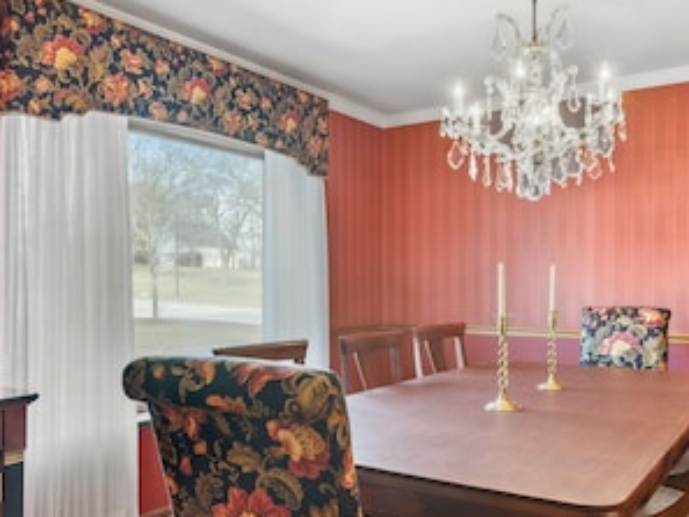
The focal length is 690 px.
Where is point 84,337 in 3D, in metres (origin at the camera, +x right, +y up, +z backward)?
(-1.13, -0.34, -2.96)

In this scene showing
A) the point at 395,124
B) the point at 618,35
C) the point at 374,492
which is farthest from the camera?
the point at 395,124

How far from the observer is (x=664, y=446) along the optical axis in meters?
1.70

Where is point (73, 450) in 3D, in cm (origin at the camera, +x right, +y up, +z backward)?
(-115, -82, -288)

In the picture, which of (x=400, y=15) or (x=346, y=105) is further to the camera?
(x=346, y=105)

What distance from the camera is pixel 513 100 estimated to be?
2675 millimetres

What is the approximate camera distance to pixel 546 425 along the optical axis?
1952mm

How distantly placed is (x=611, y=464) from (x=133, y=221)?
99.5 inches

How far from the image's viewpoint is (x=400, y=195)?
16.9ft

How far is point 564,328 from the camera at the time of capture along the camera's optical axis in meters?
4.38

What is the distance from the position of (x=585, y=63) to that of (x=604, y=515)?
10.8 feet

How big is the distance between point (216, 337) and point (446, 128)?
5.84 feet

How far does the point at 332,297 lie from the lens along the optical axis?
15.2 ft

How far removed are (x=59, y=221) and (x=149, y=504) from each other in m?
1.45

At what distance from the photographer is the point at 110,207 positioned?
10.1ft

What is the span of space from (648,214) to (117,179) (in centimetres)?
305

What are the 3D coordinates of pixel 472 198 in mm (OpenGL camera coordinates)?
(893, 418, -4850)

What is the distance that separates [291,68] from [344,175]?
0.96m

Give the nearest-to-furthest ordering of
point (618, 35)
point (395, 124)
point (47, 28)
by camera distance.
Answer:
point (47, 28) → point (618, 35) → point (395, 124)

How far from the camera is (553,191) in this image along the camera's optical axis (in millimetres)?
4491

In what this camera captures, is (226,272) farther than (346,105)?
No

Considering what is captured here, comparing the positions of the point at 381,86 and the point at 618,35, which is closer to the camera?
the point at 618,35

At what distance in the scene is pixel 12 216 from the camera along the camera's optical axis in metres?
2.72
